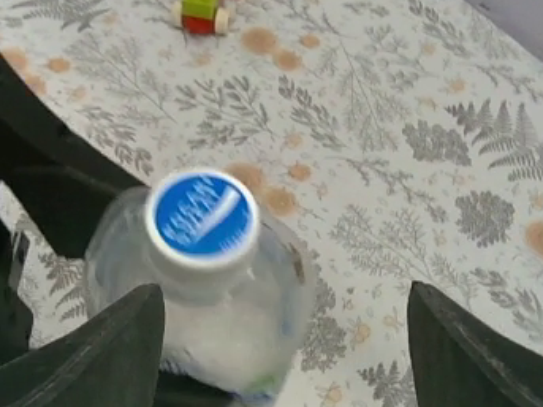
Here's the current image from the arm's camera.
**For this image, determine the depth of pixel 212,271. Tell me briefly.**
Around 156 mm.

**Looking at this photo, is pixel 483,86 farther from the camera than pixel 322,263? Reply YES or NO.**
YES.

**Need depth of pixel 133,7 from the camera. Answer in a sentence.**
Its depth is about 698 mm.

